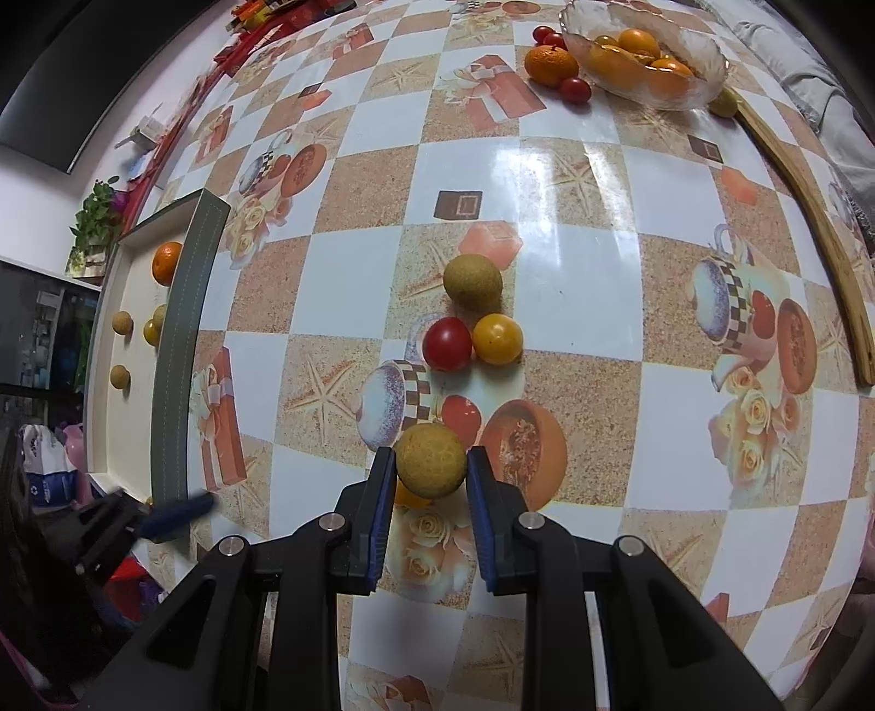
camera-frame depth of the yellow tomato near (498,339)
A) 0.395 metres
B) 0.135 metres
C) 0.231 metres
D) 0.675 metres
B) 0.135 metres
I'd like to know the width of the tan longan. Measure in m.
0.024 metres
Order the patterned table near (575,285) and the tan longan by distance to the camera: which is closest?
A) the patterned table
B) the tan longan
B) the tan longan
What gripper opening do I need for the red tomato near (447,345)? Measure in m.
0.022 metres
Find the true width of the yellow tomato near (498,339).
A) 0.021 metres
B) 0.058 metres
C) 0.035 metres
A) 0.021 metres
